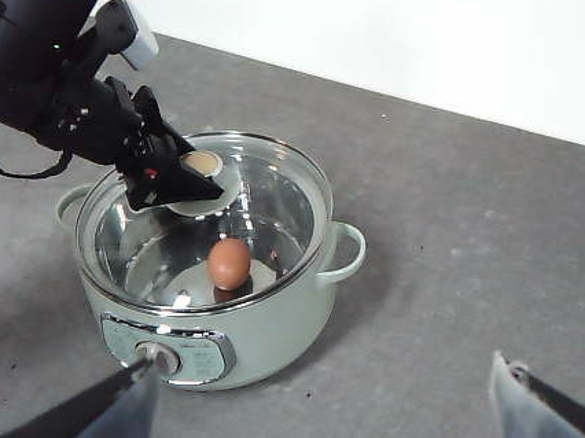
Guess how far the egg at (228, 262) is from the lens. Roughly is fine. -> It's about 605mm away.
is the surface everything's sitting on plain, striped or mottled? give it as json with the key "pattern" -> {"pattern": "mottled"}
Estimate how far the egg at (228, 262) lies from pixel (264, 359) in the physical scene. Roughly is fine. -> ~103mm
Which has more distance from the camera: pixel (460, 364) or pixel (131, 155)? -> The farther one is pixel (460, 364).
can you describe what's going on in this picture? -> a black robot gripper is reaching in from the upper left to the knob of a clear lid on a pale green electric pot. a brown egg can be seen with the pot, which sits on a grey surface with a white area behind it. the tips of another gripper poke in at the bottom corners.
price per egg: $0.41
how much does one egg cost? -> one egg costs $0.41.
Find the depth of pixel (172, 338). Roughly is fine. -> Depth: 515mm.
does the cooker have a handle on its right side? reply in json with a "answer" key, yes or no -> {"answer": "yes"}
